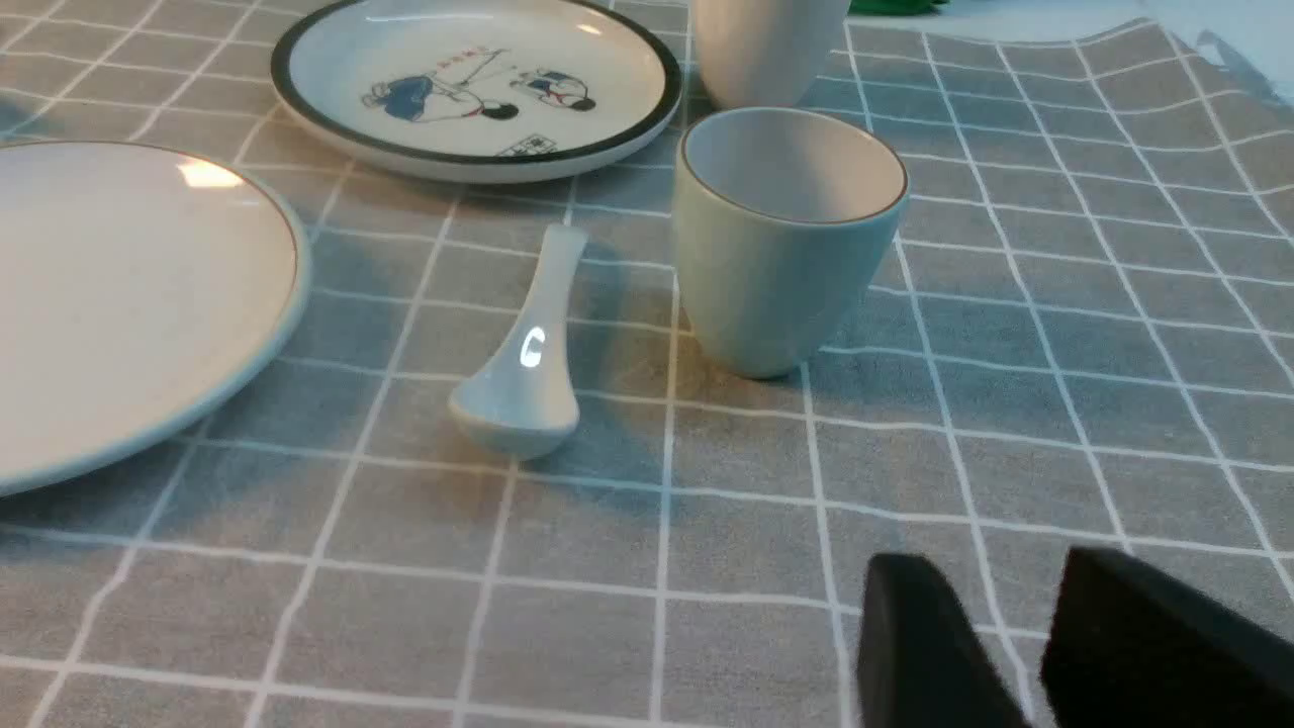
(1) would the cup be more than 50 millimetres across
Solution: yes
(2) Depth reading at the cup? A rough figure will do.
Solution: 273 millimetres
